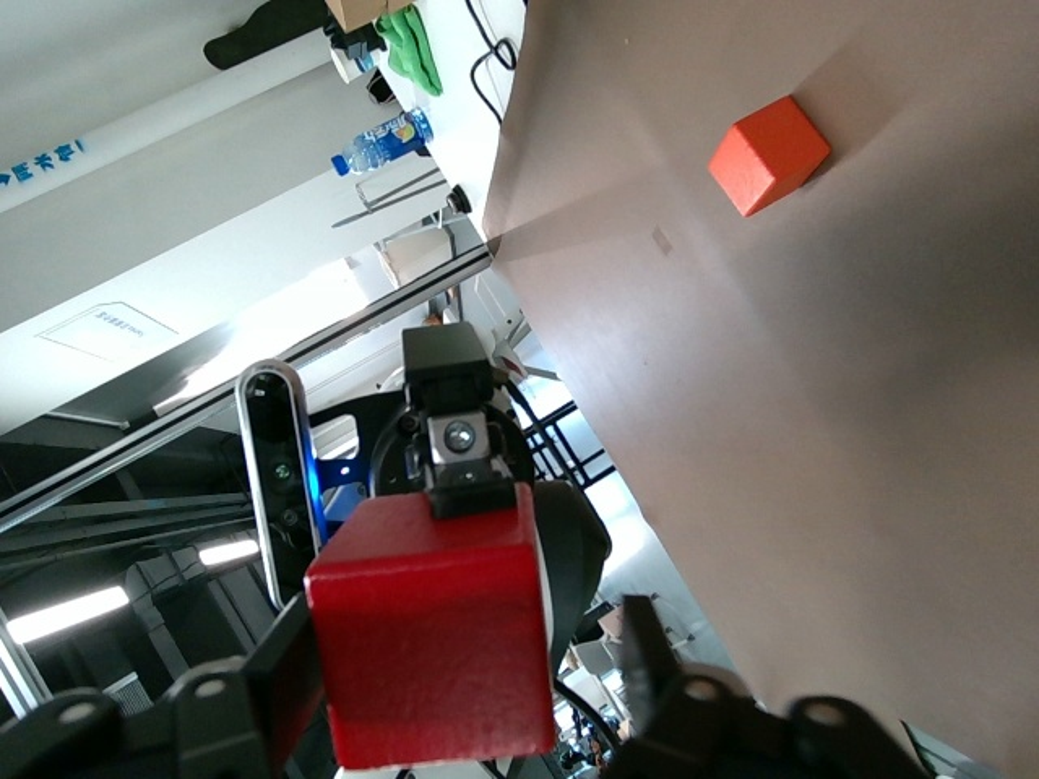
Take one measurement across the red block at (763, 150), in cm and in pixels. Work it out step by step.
Real span ≈ 6.0 cm
Edges: (741, 121), (793, 190)
Span in pixels = √((793 - 741)² + (190 - 121)²) = 86 px
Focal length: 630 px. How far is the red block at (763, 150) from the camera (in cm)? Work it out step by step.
Depth = focal length × real span / span in pixels = 630 × 6.0 / 86 = 44.0 cm
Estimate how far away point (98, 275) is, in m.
2.336
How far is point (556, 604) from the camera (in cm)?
31.3
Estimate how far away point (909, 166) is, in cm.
36.4
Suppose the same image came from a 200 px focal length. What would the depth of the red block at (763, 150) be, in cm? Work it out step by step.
Depth = focal length × real span / span in pixels = 200 × 6.0 / 86 = 14.0 cm
